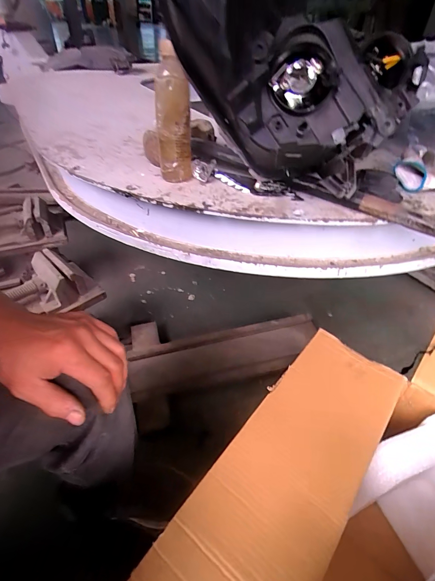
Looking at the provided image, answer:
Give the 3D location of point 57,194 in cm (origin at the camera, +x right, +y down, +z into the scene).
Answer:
(-37.2, -22.4, 73.2)

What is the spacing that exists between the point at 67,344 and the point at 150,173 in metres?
0.420

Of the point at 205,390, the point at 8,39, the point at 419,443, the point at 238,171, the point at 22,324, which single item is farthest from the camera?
the point at 8,39

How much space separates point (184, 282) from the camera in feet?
3.888

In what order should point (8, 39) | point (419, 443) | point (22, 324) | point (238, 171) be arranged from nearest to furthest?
point (22, 324)
point (419, 443)
point (238, 171)
point (8, 39)

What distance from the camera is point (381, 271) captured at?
575 mm

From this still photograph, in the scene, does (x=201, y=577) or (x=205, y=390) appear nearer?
(x=201, y=577)

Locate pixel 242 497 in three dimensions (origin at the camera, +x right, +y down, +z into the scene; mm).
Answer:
(32, 258, 392)

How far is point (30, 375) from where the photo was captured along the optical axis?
0.929 ft

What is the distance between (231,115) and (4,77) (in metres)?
1.882

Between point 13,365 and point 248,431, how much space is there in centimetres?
30.9

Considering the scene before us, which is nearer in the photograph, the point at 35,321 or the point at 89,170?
the point at 35,321

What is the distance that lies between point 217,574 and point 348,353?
0.380m

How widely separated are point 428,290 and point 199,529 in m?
1.223

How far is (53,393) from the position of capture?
0.956 feet

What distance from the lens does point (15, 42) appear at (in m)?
1.487

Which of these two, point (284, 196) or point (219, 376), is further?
point (219, 376)

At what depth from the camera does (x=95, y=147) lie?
684 millimetres

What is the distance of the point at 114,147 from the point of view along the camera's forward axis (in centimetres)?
70.8

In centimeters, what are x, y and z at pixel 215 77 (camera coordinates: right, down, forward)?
(-0.2, -21.3, 31.5)

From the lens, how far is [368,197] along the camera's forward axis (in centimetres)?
50.1

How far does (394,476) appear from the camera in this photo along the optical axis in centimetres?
46.0

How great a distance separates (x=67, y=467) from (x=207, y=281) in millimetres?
860
